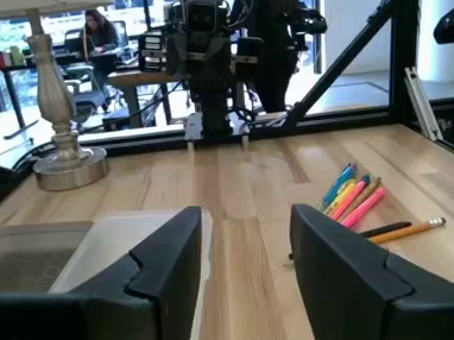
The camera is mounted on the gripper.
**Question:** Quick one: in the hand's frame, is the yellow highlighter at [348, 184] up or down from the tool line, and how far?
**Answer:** Down: 0.150 meters

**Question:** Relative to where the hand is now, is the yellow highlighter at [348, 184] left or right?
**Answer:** Right

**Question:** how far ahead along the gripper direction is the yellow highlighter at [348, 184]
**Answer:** About 0.367 meters

